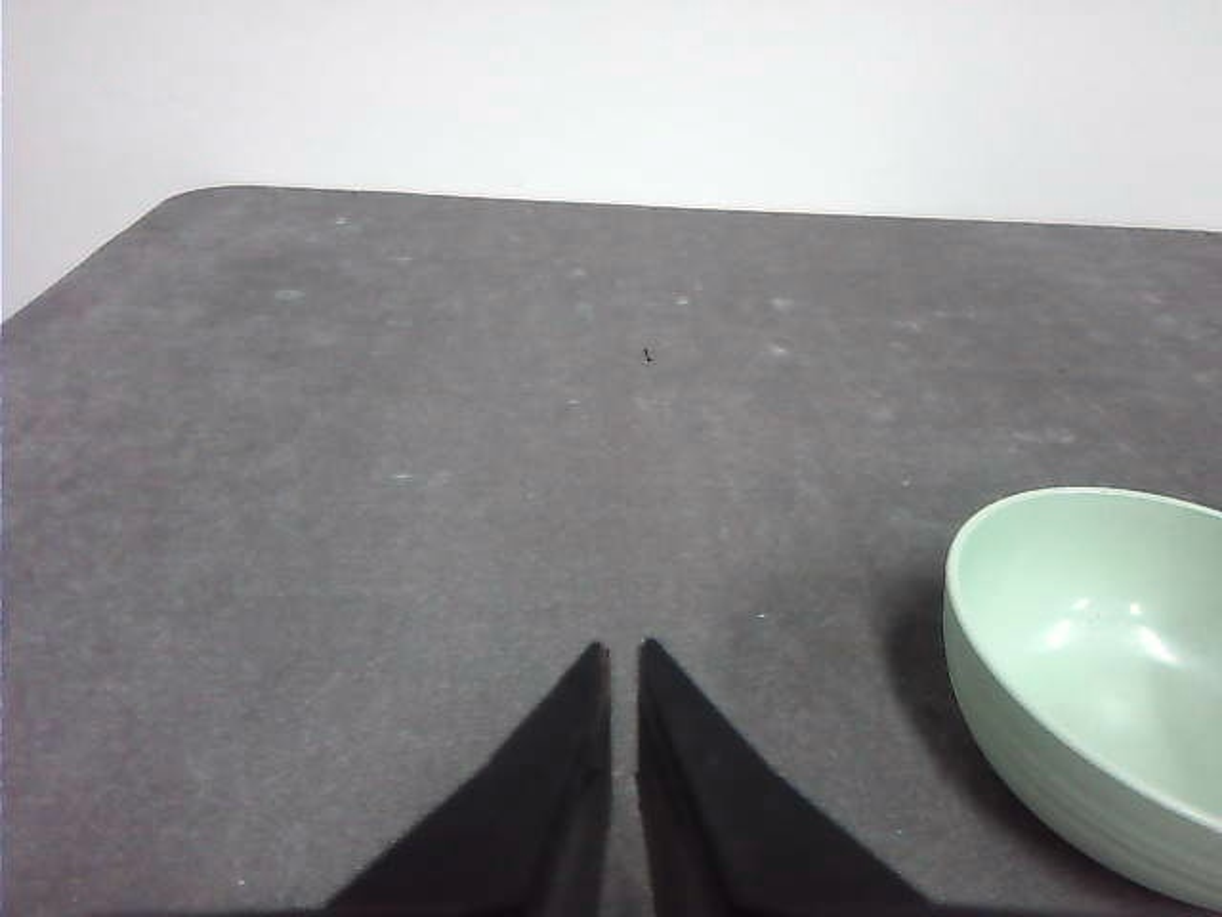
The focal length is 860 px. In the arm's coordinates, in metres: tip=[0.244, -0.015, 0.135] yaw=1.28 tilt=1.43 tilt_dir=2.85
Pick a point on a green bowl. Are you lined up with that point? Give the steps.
Green bowl: pixel (1098, 669)
Going straight down, the gripper lands: below the image
Error right in the image ~ 0.158 m
Error up in the image ~ 0.125 m
Image right, in the arm's axes = (cos(yaw), sin(yaw)) = (cos(1.28), sin(1.28)) = (0.287, 0.958)
Image up, in the arm's axes = (-sin(yaw), cos(yaw)) = (-0.958, 0.287)
Move = error right * image right + error up * image up = 0.158 * (0.287, 0.958) + 0.125 * (-0.958, 0.287) = (-0.074, 0.187) m
New position = tip + move = (0.244, -0.015) + (-0.074, 0.187) = (0.170, 0.172) m
Length of the move = sqrt((-0.074)**2 + 0.187**2) = 0.201 m
Lined up (within 0.02 m)? 0.201 >= 0.02, so no
